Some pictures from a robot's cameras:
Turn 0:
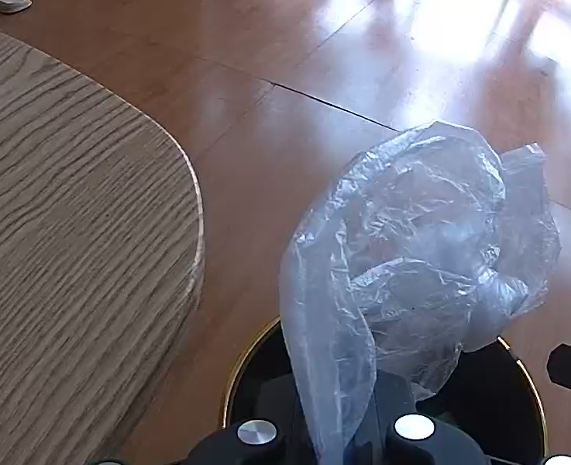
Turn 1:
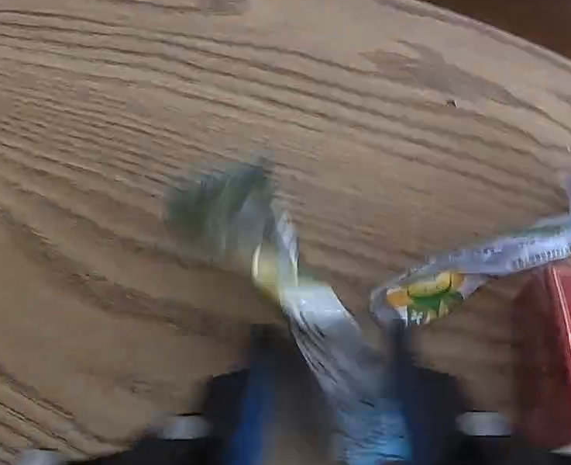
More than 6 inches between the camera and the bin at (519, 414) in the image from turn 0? Yes.
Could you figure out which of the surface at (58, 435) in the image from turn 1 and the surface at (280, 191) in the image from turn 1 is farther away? The surface at (280, 191) in the image from turn 1.
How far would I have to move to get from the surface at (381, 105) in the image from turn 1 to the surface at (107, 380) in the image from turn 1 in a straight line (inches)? 5.4 inches.
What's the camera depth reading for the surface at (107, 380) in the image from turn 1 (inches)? 4.9 inches.
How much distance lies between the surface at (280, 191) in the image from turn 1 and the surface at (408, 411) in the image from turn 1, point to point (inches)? 3.5 inches.
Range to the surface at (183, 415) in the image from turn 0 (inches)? 21.3 inches.
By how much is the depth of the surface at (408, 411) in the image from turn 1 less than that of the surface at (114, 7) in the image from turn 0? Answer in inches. 44.6 inches.
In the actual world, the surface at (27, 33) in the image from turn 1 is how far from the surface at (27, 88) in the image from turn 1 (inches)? 1.6 inches.
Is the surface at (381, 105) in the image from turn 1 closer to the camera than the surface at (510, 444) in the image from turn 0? Yes.
